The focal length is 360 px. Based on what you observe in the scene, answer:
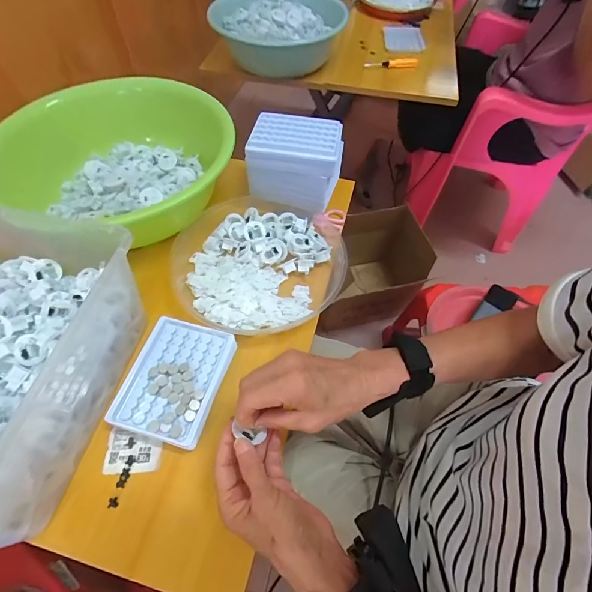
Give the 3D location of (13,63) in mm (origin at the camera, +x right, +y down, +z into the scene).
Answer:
(-542, -445, 689)

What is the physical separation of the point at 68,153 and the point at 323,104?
70.2cm

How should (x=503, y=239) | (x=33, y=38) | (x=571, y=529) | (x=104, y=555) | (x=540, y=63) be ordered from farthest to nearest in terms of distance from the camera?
1. (x=503, y=239)
2. (x=540, y=63)
3. (x=33, y=38)
4. (x=104, y=555)
5. (x=571, y=529)

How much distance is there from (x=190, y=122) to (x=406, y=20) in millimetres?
761

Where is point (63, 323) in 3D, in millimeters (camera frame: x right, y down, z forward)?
(-258, 31, 398)

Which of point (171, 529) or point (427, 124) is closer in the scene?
point (171, 529)

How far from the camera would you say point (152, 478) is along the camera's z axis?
37.2cm

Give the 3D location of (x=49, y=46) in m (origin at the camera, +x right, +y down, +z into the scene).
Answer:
(-0.513, -0.519, 0.747)

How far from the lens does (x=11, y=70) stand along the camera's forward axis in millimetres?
689

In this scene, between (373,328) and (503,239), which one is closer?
(373,328)

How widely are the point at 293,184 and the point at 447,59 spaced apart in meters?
0.78

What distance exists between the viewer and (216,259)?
1.705ft

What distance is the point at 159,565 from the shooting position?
327 millimetres

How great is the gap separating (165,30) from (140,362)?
1253 millimetres

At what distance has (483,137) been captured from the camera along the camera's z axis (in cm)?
87.9

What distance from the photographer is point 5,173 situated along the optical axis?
21.29 inches

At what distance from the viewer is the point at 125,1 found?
1.04 m

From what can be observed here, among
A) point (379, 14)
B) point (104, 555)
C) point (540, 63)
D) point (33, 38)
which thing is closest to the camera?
point (104, 555)

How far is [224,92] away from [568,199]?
4.412ft

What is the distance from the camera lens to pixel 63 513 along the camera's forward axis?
35.1cm

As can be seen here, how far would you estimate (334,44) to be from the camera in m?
0.85

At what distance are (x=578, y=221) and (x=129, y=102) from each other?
139.8 cm

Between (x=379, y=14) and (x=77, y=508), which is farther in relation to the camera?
(x=379, y=14)
